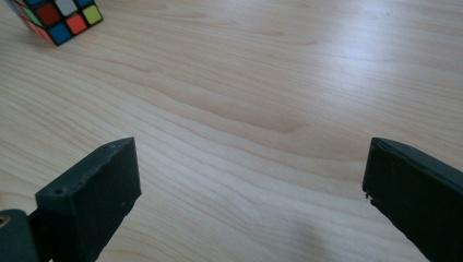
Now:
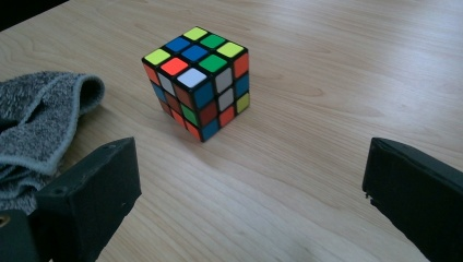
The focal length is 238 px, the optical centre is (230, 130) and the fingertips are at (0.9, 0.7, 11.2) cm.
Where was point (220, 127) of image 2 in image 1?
[72, 34]
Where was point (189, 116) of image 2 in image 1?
[28, 15]
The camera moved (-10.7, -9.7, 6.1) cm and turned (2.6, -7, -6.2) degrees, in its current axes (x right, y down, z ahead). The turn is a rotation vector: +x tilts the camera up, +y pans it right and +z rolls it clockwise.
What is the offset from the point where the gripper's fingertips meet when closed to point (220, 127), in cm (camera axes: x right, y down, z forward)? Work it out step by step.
Match in image 1: (72, 34)
Lens distortion: small
Corrected for the turn = (72, 34) rotated by (-2.6, 7, 6.2) degrees = (123, 39)
Disparity in x = 123 − 220 = -97 px
Pixels from centre = 123 − 230 = -107 px
Depth = (focal length × move right − pixels from centre × move ahead) / disparity = (238 × (-10.7) − (-107) × 6.1) / (-97) = (-2546.6 − (-652.7)) / (-97) = -1893.9 / (-97) = 19.5 cm
Right of the camera = (x − centre x) × depth / focal length = (220 − 230) × 19.5 / 238 = -0.8 cm
Down from the camera = (y − centre y) × depth / focal length = (127 − 130) × 19.5 / 238 = -0.2 cm
From the fingertips = (right, down, depth) − fingertips = (-0.8, -0.2, 19.5) − (0.9, 0.7, 11.2) = (-1.7, -0.9, 8.3) cm
Would the fingertips close on that exact spot? no
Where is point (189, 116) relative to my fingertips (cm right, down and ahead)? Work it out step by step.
Match in image 1: (28, 15)
Lens distortion: small
Corrected for the turn = (28, 15) rotated by (-2.6, 7, 6.2) degrees = (88, 20)
Disparity in x = 88 − 189 = -101 px
Pixels from centre = 88 − 230 = -142 px
Depth = (focal length × move right − pixels from centre × move ahead) / disparity = (238 × (-10.7) − (-142) × 6.1) / (-101) = (-2546.6 − (-866.2)) / (-101) = -1680.4 / (-101) = 16.6 cm
Right of the camera = (x − centre x) × depth / focal length = (189 − 230) × 16.6 / 238 = -2.9 cm
Down from the camera = (y − centre y) × depth / focal length = (116 − 130) × 16.6 / 238 = -1.0 cm
From the fingertips = (right, down, depth) − fingertips = (-2.9, -1.0, 16.6) − (0.9, 0.7, 11.2) = (-3.8, -1.7, 5.4) cm
Would the fingertips close on that exact spot? no
